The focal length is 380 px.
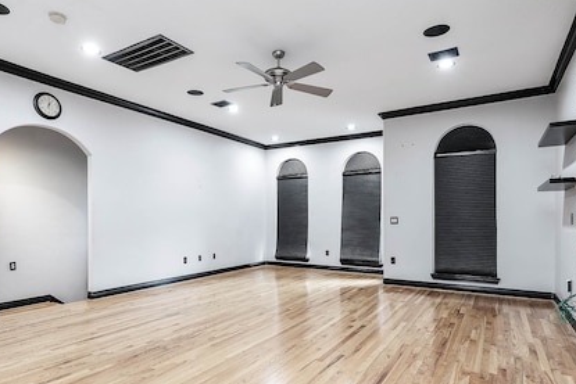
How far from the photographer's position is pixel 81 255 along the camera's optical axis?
6.39 meters

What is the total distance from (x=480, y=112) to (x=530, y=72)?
1.07 m

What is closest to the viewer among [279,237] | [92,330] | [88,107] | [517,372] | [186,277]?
[517,372]

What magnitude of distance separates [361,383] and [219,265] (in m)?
5.58

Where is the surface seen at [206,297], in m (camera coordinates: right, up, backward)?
(-1.23, -1.59, -5.54)

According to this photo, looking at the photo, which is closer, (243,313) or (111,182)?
(243,313)

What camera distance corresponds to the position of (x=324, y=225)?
338 inches

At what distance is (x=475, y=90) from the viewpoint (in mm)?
5785

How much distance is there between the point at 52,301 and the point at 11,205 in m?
1.67

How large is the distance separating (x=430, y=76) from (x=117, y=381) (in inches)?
194

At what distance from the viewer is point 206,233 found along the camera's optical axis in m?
7.55

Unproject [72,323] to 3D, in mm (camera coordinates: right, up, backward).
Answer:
(-2420, -1488, -4090)

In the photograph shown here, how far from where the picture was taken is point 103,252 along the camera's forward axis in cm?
550

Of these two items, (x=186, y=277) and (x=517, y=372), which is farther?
(x=186, y=277)

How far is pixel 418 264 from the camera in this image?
641cm

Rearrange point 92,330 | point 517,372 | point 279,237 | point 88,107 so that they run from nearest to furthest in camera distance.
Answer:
point 517,372 → point 92,330 → point 88,107 → point 279,237

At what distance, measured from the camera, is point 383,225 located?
678cm

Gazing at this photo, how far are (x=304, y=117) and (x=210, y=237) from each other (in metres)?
3.00

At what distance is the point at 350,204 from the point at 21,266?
6.12 meters

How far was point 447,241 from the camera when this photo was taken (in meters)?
6.26

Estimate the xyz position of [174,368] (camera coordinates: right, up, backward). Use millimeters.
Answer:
(-900, -1393, -2874)

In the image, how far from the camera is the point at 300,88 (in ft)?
14.1
